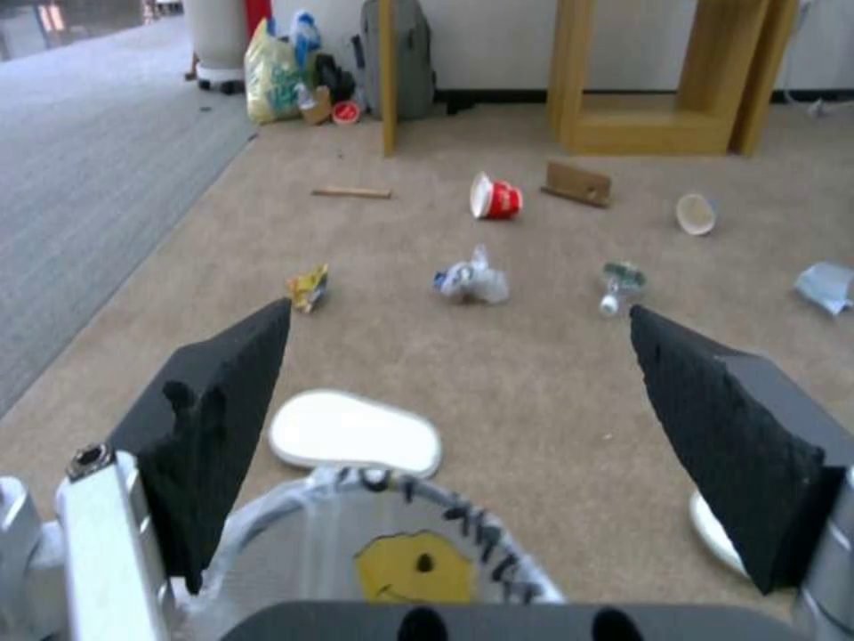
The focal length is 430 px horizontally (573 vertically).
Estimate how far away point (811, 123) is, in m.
1.824
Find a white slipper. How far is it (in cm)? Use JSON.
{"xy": [336, 428], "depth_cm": 65.9}
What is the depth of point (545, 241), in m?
1.107
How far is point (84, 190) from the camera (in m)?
1.374
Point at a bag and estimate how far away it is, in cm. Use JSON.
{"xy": [274, 74], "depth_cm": 180.0}
